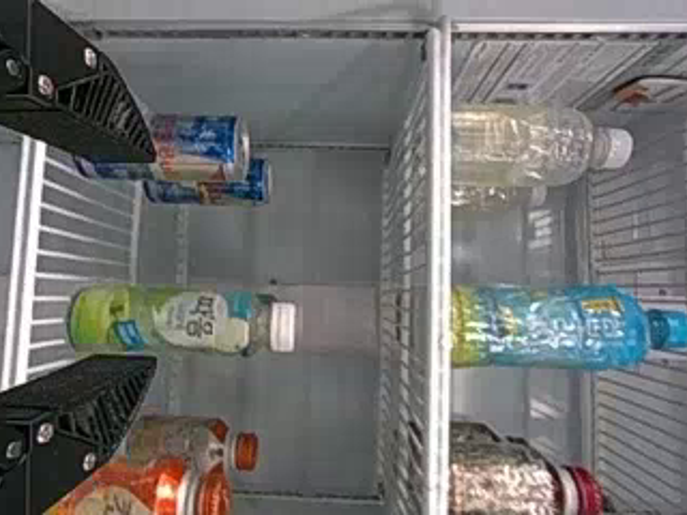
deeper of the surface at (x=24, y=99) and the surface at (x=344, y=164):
The surface at (x=344, y=164).
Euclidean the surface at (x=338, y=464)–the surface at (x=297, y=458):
0.056 m.
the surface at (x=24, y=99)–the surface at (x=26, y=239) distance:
0.235 m.
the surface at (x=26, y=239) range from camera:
0.306 m.
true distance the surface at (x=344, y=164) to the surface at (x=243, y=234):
0.175 m.
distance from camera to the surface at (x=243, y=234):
0.659 m.
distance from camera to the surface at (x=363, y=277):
0.656 m.
